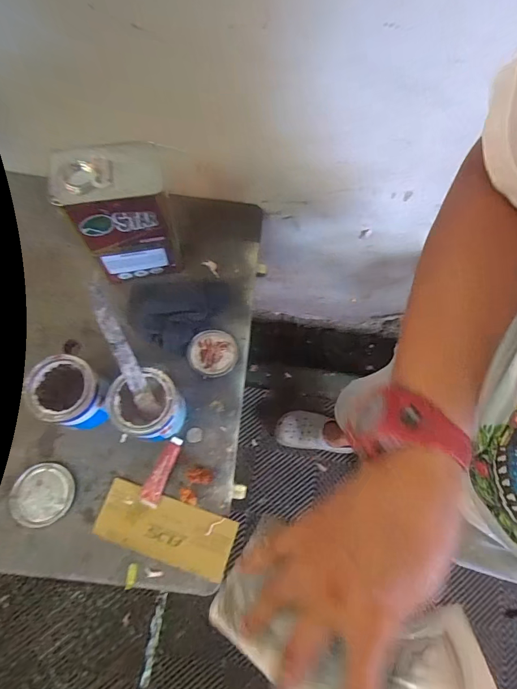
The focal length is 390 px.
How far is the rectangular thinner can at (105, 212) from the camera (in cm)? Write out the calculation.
Edges: (113, 143), (113, 281)
Physical size ≈ 24.7 cm
Apparent size = 281 - 143 = 138 px
Distance = focal length × physical size / apparent size = 390 × 24.7 / 138 = 69.8 cm
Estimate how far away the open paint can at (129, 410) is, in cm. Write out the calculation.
Edges: (105, 404), (185, 404)
Physical size ≈ 13.8 cm
Apparent size = 185 - 105 = 80 px
Distance = focal length × physical size / apparent size = 390 × 13.8 / 80 = 67.3 cm
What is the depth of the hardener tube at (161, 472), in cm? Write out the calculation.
Edges: (179, 438), (145, 505)
Physical size ≈ 13.0 cm
Apparent size = √((179 - 145)² + (505 - 438)²) = 75 px
Distance = focal length × physical size / apparent size = 390 × 13.0 / 75 = 67.6 cm
